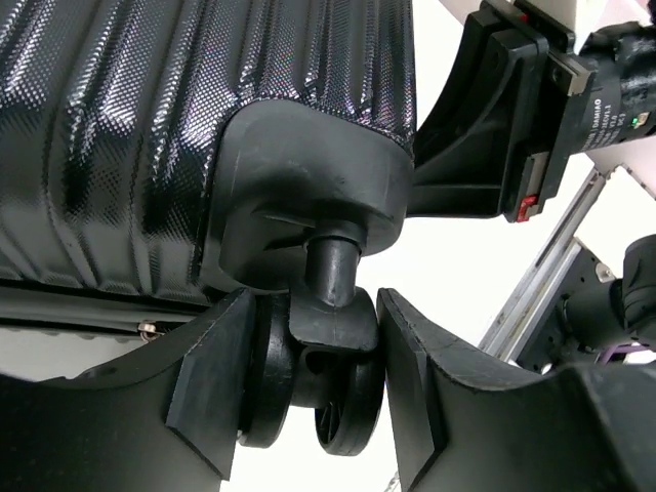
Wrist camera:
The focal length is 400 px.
Q: Let me know the length of the small black wheel near (344, 424).
Options: 1.2 inches | 2.1 inches
A: 1.2 inches
Q: depth from camera for the small black wheel near (344, 424)
Options: 4.7 inches | 10.1 inches | 2.2 inches
A: 4.7 inches
Q: Can you estimate how wide the small black wheel near (344, 424) actually is, in inches?
A: 0.6 inches
